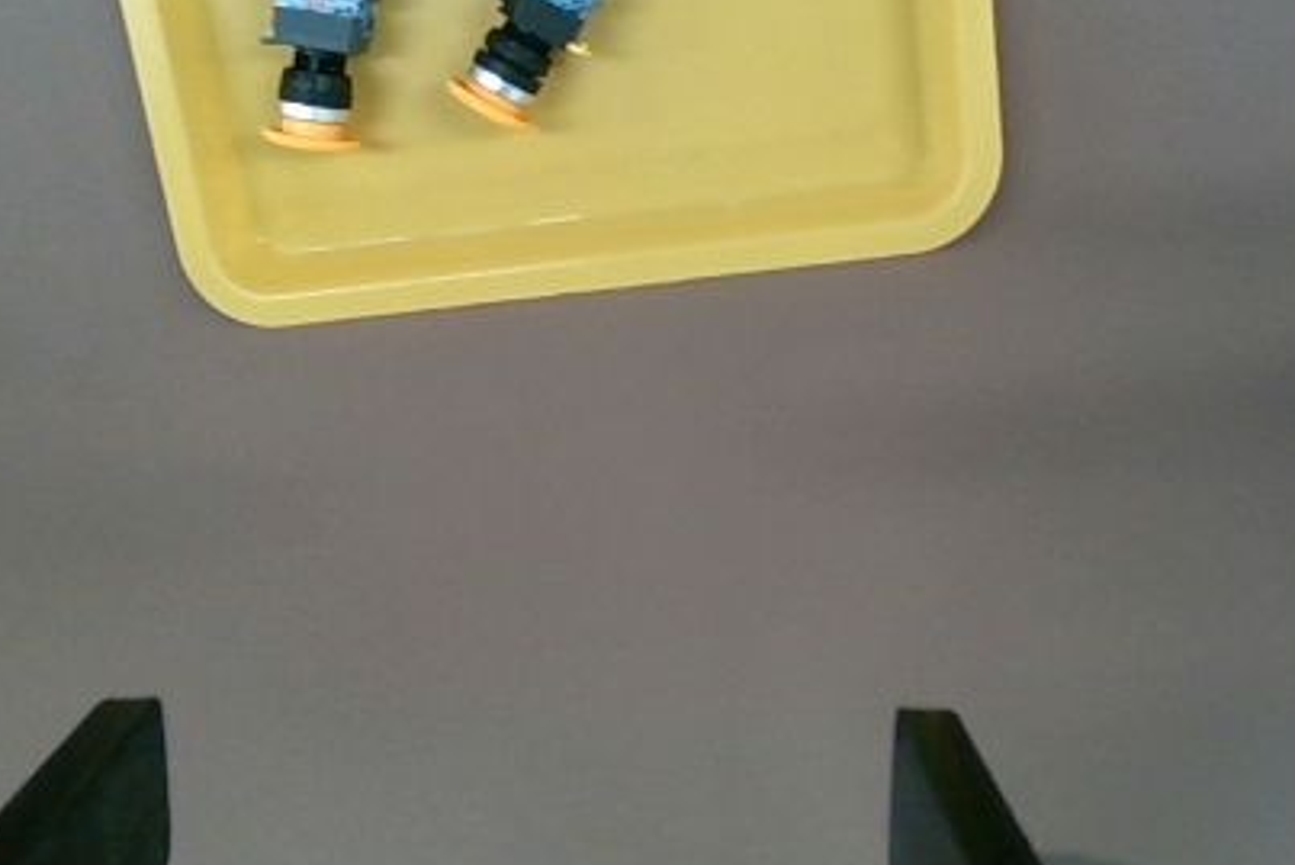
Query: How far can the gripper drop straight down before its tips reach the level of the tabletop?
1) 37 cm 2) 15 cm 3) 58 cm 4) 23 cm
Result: 1) 37 cm
